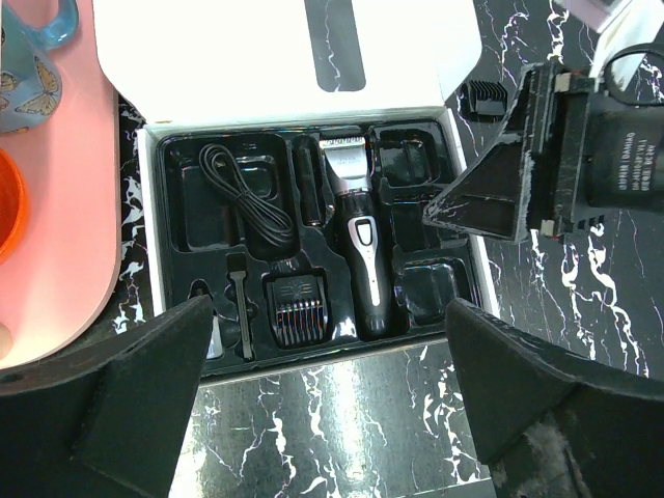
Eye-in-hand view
Question: Which side of the slim black clipper are the gripper jaws on in the image, right or left?
Answer: Left.

Question: Using the wrist camera's axes, express the position of the slim black clipper at (358, 249) relative to the small brush at (240, 316) as left/right, up/down and forward/back distances. In m, please. Roughly is fine.
Answer: Right by 0.09 m, up by 0.05 m, forward by 0.03 m.

Question: Looking at this photo, which direction (right or left) should the gripper shift to avoid the comb attachment?
Answer: Right.

Question: Would the gripper's fingertips be past the comb attachment after a 0.058 m push forward?
Answer: Nope.

